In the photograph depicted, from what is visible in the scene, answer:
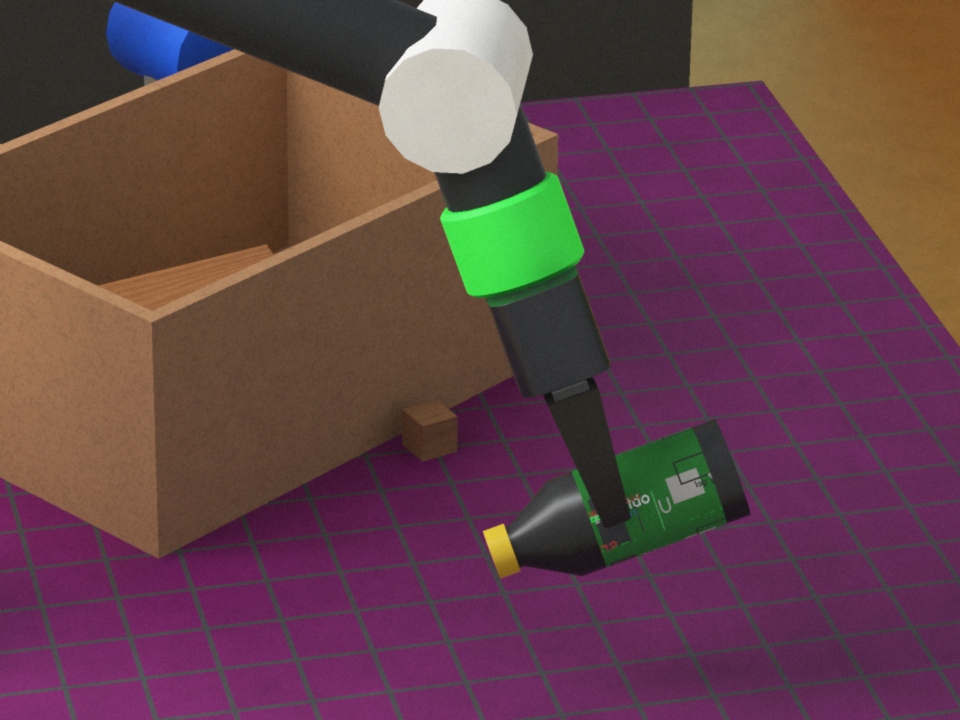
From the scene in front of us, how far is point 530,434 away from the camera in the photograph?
106.70 inches

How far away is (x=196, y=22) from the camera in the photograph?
2.279 m

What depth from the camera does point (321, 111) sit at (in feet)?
9.423

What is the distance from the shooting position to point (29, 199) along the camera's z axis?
107.39 inches

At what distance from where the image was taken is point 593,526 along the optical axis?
2.353m

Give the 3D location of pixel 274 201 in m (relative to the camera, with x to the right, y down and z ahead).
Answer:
(-0.149, -0.115, 2.920)

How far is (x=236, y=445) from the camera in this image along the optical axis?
2.583m

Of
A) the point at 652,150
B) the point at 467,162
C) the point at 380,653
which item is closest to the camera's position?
the point at 467,162

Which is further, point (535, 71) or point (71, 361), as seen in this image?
point (535, 71)

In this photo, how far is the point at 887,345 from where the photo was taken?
2.829 metres

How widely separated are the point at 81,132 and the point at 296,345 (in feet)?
0.851

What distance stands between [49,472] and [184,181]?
312mm

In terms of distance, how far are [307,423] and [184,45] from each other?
36.5 centimetres

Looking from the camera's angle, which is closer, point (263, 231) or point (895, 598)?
point (895, 598)

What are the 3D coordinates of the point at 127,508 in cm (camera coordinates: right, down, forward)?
(-22.5, 9.5, 256.6)

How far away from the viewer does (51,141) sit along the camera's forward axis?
2725mm

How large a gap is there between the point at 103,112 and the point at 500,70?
547 millimetres
